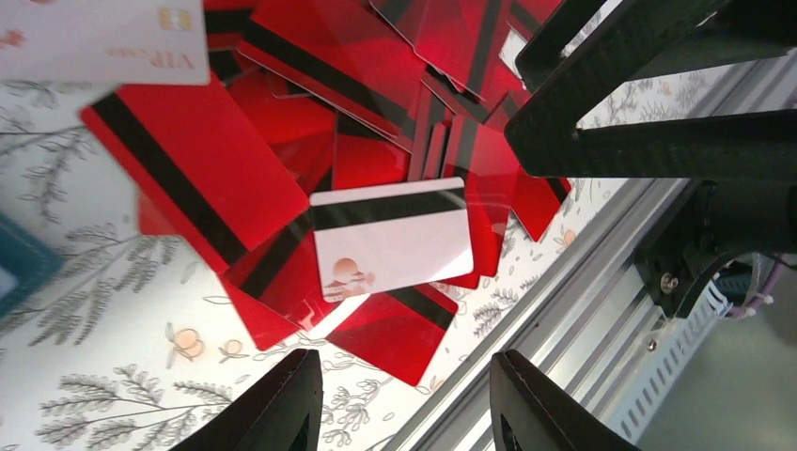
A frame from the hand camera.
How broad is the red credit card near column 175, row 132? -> 5.3 centimetres
